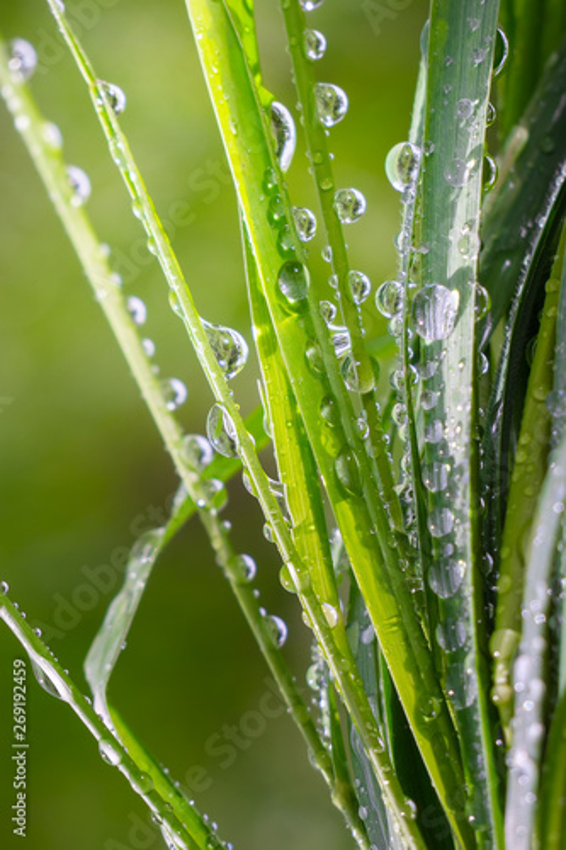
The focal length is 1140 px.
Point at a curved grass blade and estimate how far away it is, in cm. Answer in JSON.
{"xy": [522, 504], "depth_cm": 6.7}
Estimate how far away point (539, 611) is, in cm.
6.2
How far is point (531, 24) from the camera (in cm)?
8.5
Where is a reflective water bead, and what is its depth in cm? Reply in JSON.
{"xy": [283, 135], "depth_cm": 7.3}
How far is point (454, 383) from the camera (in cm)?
6.7
